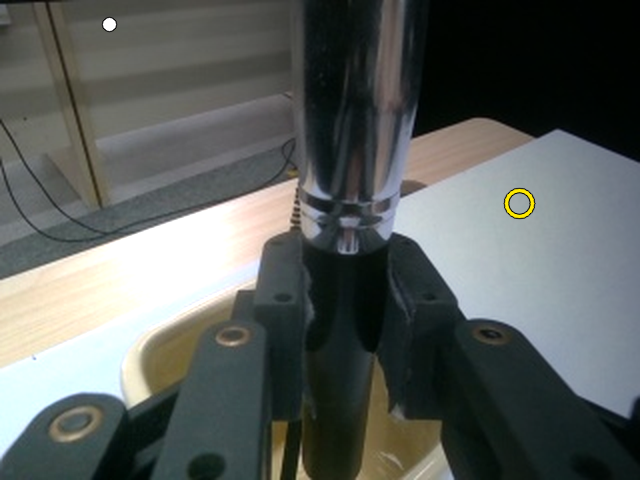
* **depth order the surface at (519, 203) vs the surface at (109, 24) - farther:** The surface at (109, 24)
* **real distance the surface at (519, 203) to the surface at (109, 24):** 116.6 cm
